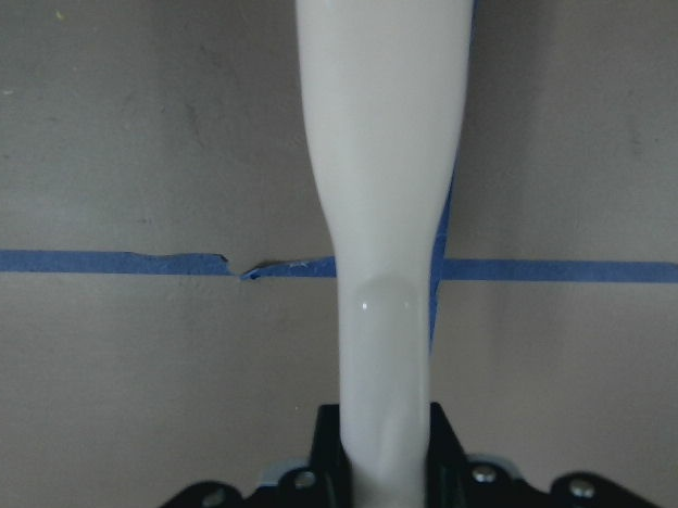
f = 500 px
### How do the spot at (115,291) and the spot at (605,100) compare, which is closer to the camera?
The spot at (605,100) is closer.

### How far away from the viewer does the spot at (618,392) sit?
Roughly 9.4 inches.

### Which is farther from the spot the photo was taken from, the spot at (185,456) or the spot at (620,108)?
The spot at (185,456) is further.

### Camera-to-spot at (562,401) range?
About 9.5 inches from the camera.

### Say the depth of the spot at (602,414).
Roughly 9.6 inches from the viewpoint.

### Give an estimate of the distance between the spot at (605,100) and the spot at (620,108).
Around 0.3 inches, point to point.

